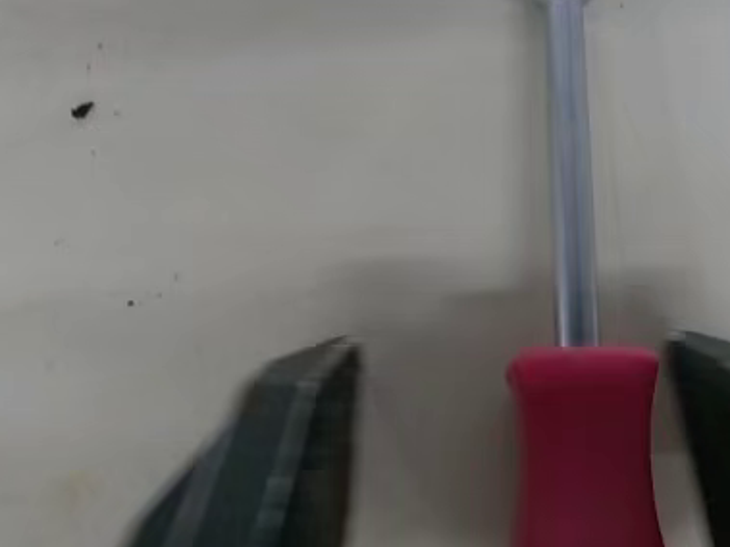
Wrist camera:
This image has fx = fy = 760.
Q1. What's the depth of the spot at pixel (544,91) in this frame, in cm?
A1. Around 11.1 centimetres.

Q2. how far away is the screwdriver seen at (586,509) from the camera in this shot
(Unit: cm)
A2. Around 8.5 centimetres.

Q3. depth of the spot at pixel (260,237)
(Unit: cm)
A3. Around 11.1 centimetres.

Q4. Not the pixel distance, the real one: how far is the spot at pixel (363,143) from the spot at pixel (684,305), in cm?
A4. Around 5.1 centimetres.

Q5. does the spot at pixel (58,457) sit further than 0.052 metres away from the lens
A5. Yes.

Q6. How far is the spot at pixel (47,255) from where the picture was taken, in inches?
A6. Around 4.5 inches.

